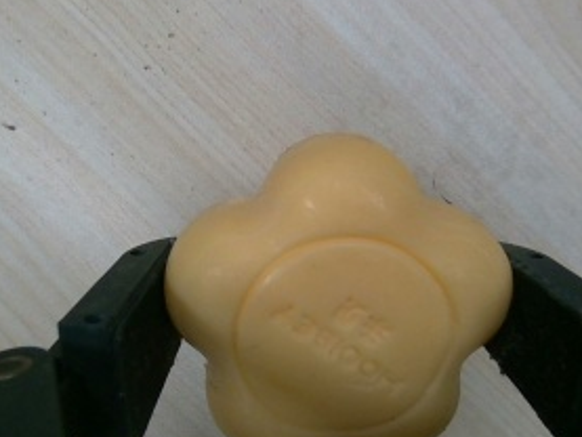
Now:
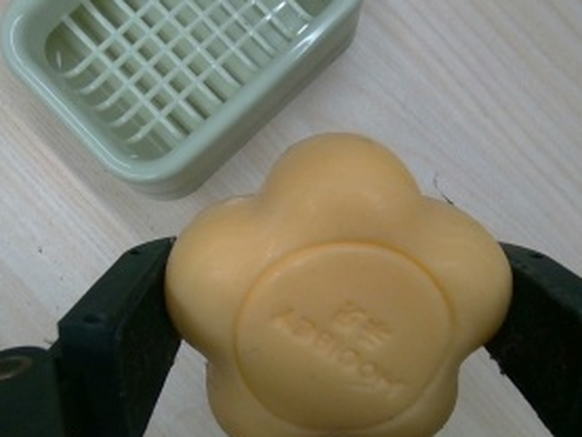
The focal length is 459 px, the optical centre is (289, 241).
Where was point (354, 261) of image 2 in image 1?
moved
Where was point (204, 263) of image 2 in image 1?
moved
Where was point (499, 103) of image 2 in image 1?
out of view
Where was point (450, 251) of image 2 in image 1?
moved
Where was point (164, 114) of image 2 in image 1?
out of view
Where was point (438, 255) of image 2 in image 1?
moved
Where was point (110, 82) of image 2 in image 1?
out of view
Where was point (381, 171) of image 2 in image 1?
moved
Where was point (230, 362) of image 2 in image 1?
on the gripper
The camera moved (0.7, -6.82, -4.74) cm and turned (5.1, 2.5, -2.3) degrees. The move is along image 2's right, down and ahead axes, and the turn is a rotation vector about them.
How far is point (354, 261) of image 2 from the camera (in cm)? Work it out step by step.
Same point in image 1: it moved, so can't triangulate
Depth ≈ 6.9 cm
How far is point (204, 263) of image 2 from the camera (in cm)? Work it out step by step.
Same point in image 1: it moved, so can't triangulate
Depth ≈ 7.3 cm
